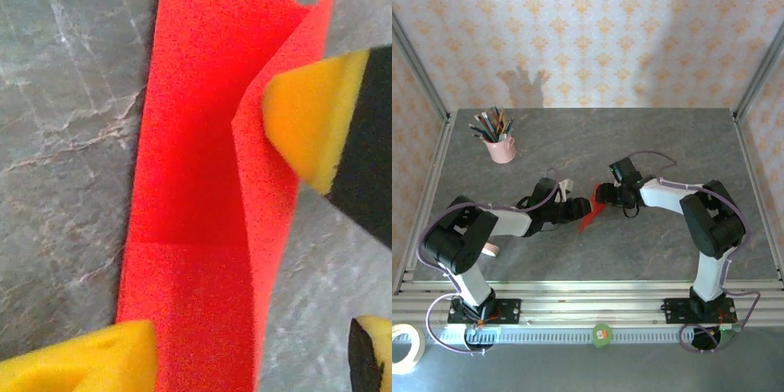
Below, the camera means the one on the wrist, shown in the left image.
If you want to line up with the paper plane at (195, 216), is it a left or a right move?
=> Left
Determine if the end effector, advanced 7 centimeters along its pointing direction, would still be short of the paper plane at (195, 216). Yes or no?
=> No
